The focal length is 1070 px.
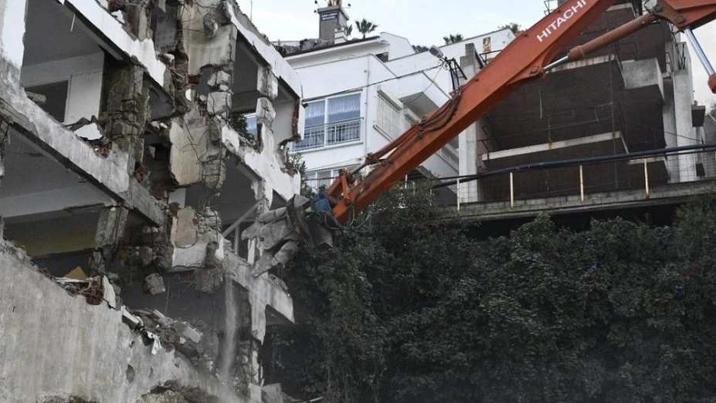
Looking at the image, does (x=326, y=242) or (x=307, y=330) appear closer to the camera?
(x=326, y=242)

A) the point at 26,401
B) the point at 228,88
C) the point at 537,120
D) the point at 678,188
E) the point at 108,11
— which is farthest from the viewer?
the point at 537,120

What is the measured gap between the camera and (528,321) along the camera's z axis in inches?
939

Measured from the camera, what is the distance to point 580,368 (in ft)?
78.4

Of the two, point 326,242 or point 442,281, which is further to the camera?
point 442,281

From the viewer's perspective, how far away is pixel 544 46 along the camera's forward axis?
64.0 ft

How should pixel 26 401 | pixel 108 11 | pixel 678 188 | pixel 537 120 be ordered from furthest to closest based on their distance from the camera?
1. pixel 537 120
2. pixel 678 188
3. pixel 108 11
4. pixel 26 401

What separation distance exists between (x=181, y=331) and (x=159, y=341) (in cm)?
145

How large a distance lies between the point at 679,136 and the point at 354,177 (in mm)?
15855

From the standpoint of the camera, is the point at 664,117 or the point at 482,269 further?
the point at 664,117

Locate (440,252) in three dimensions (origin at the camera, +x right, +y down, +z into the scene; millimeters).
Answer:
(2107, 1294, 27424)

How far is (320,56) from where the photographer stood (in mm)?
37623

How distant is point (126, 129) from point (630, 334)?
40.8 feet

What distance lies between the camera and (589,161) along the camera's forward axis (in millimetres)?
25389

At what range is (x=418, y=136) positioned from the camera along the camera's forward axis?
19839 mm

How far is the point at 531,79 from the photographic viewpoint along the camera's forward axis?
1936 centimetres

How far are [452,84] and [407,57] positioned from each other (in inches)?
103

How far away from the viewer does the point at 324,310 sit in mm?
25077

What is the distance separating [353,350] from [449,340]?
2350 millimetres

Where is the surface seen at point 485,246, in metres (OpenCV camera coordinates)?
(3.29, 1.17, 27.74)

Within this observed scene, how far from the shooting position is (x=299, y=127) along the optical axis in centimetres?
2575

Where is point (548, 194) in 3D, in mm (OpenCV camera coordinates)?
(5552, -203, 31493)

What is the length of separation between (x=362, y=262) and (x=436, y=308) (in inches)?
90.1
